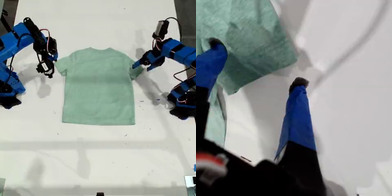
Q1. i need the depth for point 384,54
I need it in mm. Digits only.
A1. 174

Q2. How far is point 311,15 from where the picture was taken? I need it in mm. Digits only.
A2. 172

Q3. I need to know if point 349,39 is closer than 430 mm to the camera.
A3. yep

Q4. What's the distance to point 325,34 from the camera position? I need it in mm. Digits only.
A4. 177

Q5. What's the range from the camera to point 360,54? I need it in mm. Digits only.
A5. 178

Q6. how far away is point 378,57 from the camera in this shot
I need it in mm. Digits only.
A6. 176

